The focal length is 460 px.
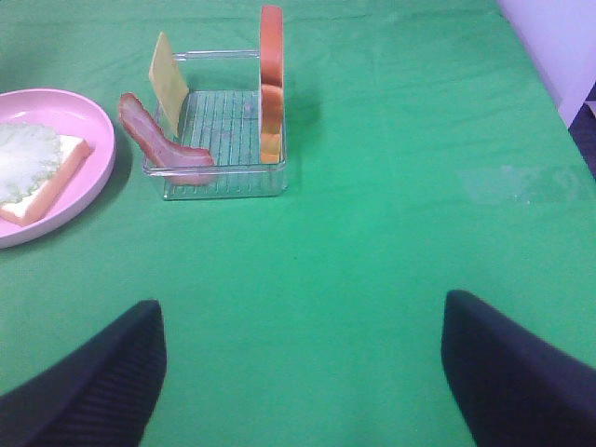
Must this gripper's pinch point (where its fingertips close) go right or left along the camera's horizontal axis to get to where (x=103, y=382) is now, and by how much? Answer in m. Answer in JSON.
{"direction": "left", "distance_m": 0.036}

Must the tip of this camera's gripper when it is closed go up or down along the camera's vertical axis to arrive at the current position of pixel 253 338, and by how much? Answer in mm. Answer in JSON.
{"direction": "down", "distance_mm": 72}

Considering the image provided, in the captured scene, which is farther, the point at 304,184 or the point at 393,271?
the point at 304,184

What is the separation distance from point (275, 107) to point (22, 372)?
0.963 feet

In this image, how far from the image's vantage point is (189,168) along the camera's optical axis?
43.5cm

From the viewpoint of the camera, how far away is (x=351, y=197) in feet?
1.497

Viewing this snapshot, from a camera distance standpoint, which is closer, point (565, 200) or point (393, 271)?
point (393, 271)

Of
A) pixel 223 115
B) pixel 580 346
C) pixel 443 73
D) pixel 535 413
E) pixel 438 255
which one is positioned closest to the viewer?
pixel 535 413

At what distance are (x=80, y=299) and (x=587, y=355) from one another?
40.1 cm

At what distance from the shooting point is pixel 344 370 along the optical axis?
349mm

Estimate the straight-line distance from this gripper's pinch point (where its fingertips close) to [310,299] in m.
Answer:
0.270

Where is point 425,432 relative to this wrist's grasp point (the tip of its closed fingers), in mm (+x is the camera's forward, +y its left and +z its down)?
(201, -87, 123)

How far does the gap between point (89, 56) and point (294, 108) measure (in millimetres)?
287

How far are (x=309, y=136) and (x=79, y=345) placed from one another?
0.300 metres

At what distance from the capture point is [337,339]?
14.34 inches

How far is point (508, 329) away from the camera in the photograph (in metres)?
0.095

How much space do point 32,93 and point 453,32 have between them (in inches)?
21.09

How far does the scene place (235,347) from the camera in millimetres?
361

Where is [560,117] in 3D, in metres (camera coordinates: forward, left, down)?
(0.531, -0.296, -0.101)

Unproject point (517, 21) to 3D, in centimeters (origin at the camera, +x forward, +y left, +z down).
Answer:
(66.9, -31.2, -26.3)

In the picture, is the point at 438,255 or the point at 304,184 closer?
the point at 438,255

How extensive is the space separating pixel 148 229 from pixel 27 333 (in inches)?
4.94

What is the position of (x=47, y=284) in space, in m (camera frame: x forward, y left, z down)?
(0.398, 0.211, 0.065)

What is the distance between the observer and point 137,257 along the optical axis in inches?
16.31

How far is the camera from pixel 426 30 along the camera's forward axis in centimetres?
64.7

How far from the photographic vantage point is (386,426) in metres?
0.325

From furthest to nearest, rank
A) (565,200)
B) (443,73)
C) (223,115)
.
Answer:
(443,73) > (223,115) > (565,200)
